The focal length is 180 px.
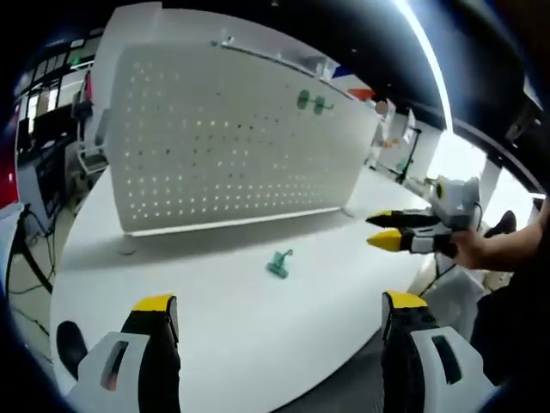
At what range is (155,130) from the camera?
22.9 cm

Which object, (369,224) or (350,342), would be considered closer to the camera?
(350,342)

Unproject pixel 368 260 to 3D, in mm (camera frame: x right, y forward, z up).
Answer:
(242, 436, -132)

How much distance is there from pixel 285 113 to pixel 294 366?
1.465 ft

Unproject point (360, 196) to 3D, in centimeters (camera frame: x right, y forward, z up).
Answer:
(42.6, 87.5, 7.4)

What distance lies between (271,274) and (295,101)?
0.35m

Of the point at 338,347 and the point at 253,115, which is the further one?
the point at 253,115

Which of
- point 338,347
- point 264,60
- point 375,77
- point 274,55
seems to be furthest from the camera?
point 375,77

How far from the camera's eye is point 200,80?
222mm

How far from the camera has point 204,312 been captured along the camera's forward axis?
230 millimetres

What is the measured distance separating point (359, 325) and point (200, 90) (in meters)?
0.49

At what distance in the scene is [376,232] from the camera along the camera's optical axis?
584 millimetres

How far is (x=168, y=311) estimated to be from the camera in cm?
7.3

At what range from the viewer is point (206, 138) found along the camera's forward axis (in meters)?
0.29

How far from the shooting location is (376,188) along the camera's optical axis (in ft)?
3.74

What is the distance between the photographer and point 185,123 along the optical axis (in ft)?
0.83

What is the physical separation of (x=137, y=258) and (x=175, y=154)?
0.682 ft

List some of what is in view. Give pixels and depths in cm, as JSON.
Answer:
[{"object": "white perforated mounting plate", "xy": [223, 146], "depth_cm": 31.6}, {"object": "small green hook assembly", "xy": [279, 262], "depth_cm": 35.4}, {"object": "white table", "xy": [215, 302], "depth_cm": 25.2}]
